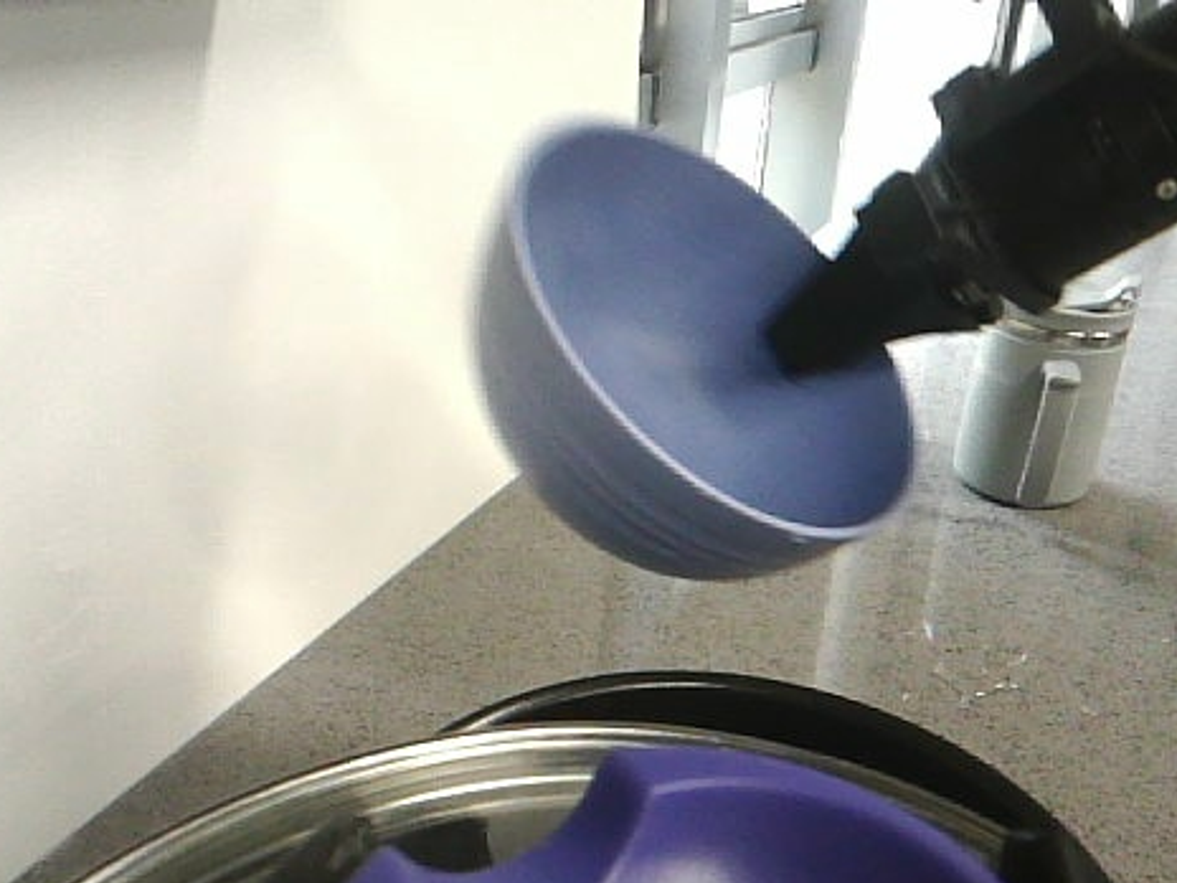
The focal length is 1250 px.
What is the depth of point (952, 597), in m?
0.664
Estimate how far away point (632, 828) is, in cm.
9.7
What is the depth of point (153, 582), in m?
0.447
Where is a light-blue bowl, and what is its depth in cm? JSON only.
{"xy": [640, 267], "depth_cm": 40.6}
